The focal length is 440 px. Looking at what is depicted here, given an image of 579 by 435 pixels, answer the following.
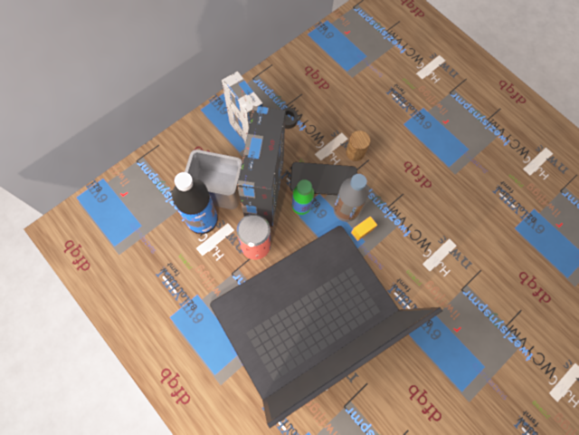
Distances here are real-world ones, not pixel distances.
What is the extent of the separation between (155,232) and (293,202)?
31.7 centimetres

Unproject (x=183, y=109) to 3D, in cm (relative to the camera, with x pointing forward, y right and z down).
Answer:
(143.1, -34.2, -34.8)

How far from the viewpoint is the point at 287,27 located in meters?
1.493

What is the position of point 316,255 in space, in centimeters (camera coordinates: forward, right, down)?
(97.7, 5.9, 8.3)

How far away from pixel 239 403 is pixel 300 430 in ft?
0.434

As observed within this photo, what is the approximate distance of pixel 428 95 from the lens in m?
1.132

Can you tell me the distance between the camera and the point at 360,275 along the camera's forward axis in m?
0.965

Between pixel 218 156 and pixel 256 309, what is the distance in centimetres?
33.7

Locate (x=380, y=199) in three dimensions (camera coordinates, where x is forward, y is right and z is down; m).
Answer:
(1.036, 0.212, -0.041)

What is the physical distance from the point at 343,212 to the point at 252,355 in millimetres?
355

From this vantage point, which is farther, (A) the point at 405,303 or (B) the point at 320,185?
(B) the point at 320,185

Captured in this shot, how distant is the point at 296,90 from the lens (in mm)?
1125

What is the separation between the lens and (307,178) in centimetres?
103.9

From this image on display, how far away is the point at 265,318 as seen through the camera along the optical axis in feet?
3.050

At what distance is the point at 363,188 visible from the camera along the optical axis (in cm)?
88.6

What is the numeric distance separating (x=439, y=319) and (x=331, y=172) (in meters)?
0.403

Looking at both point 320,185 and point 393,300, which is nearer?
point 393,300

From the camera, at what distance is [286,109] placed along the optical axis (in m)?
1.085

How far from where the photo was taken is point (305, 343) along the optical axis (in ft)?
3.004

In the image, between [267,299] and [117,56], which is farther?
[117,56]

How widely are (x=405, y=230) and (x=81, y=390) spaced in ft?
4.551
